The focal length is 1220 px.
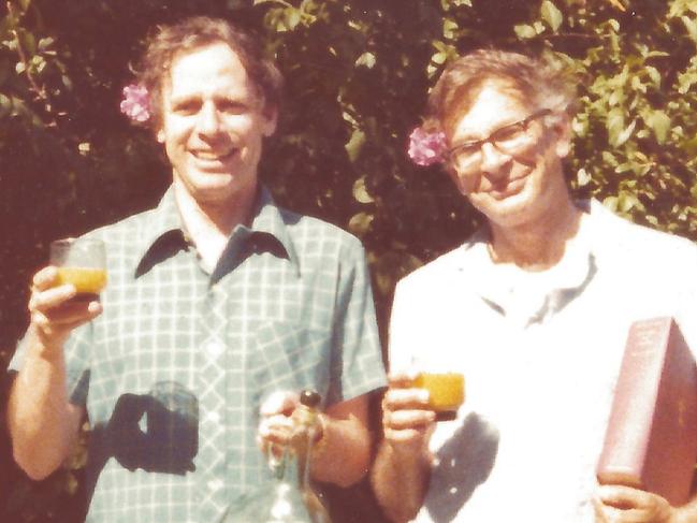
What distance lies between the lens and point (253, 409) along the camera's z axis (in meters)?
2.80

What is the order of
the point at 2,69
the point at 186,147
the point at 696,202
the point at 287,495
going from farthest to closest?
the point at 696,202, the point at 2,69, the point at 186,147, the point at 287,495

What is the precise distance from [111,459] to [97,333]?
295mm

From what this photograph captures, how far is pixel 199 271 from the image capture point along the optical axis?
2.91m

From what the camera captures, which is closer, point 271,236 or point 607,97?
point 271,236

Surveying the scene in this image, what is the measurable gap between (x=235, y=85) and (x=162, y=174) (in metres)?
1.05

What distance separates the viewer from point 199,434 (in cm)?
278

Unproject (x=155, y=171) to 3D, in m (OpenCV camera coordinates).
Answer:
(-0.61, -0.28, 3.82)

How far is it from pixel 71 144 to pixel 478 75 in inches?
57.7

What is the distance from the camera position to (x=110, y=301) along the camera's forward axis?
2.88 m

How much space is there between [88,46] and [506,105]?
1610mm

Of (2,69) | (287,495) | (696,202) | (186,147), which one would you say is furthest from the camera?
(696,202)

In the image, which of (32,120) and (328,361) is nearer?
(328,361)

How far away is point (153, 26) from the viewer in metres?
3.95

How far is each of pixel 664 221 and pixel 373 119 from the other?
1.12 meters

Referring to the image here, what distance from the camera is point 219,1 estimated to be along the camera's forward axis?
156 inches

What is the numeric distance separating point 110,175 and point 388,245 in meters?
0.90

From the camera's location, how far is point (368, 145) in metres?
3.82

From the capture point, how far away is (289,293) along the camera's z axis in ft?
9.51

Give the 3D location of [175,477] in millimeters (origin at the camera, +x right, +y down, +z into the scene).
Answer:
(-392, 490, 2772)

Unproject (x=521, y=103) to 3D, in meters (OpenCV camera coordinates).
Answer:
(0.42, -0.38, 2.97)

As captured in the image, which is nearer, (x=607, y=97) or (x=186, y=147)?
(x=186, y=147)

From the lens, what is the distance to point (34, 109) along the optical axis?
380 centimetres
